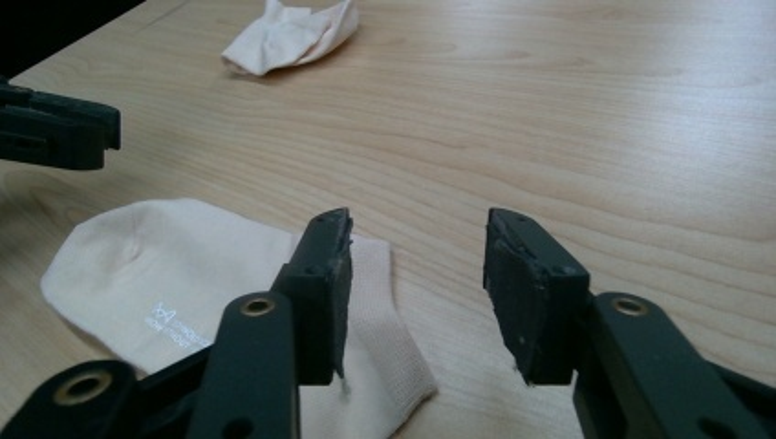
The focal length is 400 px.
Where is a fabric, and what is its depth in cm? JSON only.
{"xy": [291, 35], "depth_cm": 29.8}
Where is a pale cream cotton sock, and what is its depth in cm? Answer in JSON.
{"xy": [160, 260], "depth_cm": 19.6}
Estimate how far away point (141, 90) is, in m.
0.327
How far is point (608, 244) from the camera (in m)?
0.159
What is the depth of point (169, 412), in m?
0.060
